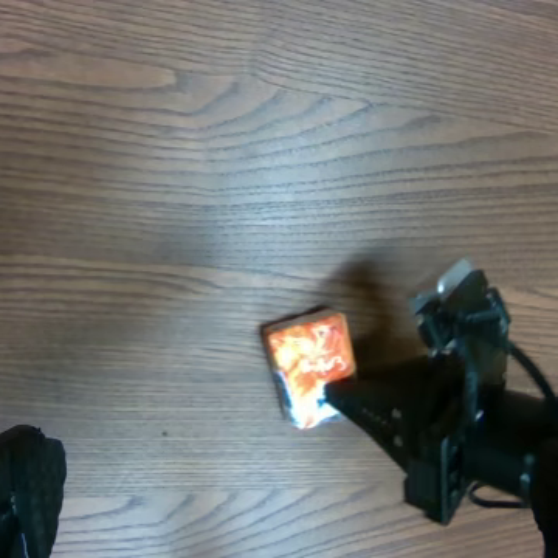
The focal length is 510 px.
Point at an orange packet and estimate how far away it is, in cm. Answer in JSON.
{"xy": [307, 341], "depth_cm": 32.7}
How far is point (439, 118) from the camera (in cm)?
35.9
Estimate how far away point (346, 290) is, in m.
0.361
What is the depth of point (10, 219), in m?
0.300
